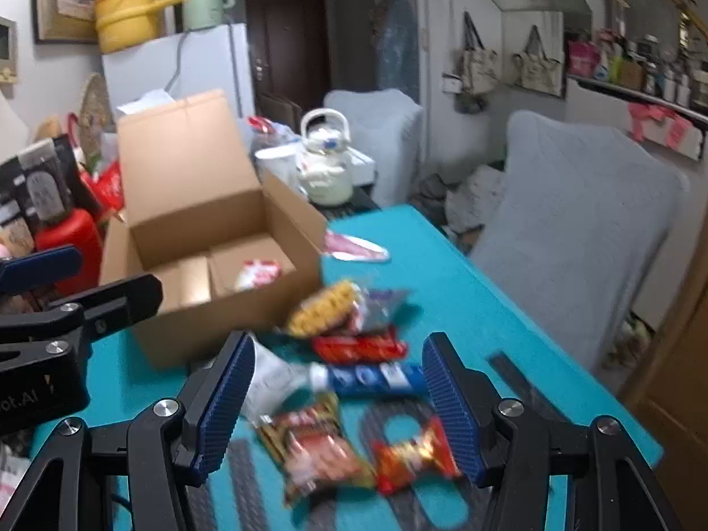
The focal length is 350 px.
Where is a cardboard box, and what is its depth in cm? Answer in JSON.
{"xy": [198, 213], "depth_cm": 53.8}
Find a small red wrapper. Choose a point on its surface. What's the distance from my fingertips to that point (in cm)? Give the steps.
Where the fingertips would meet: pixel (341, 340), depth ≈ 12.9 cm
Small red wrapper: pixel (375, 348), depth ≈ 33.7 cm
Ahead = object depth − fingertip depth = 33.7 − 12.9 = 20.8 cm
Right of the fingertips ≈ 3.6 cm
Down from the fingertips ≈ 6.7 cm
Distance = √(ahead² + right² + down²) = √(20.8² + 3.6² + 6.7²) = 22.1 cm
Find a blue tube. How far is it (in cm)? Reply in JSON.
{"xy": [391, 378], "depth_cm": 31.5}
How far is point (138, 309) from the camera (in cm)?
12.1
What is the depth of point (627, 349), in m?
1.059
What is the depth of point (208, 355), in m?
0.383
